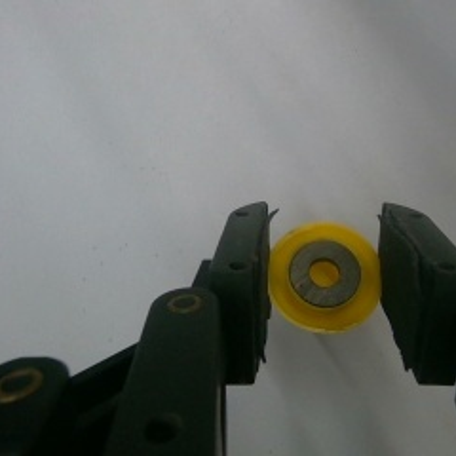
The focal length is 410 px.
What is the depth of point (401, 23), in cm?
14.6
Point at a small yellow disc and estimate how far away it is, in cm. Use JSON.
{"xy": [316, 318], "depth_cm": 9.0}
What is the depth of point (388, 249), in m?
0.094
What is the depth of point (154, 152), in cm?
14.5
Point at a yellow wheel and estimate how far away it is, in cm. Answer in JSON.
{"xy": [323, 261], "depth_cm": 9.0}
